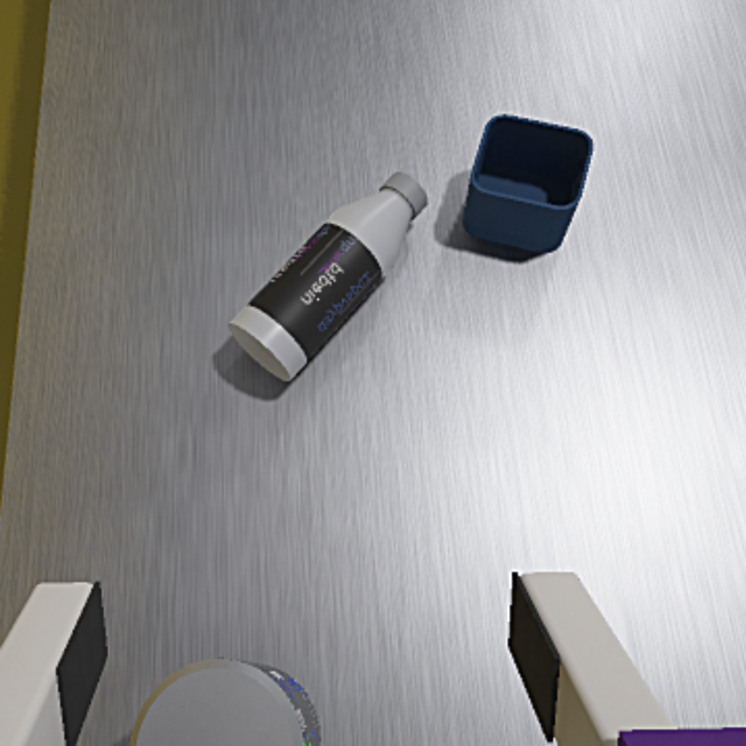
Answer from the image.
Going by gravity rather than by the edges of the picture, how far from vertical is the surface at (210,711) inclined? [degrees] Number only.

90

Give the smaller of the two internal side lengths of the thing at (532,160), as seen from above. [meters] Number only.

0.055

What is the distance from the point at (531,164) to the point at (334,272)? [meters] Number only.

0.167

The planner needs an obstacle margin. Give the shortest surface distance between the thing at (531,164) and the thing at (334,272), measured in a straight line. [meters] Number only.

0.024

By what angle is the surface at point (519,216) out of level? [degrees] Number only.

90

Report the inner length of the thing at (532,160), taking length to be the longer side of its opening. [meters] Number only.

0.062

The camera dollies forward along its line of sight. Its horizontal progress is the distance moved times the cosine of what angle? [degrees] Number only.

69

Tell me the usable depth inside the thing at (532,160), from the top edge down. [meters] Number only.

0.049

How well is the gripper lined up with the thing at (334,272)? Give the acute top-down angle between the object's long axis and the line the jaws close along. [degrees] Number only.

48

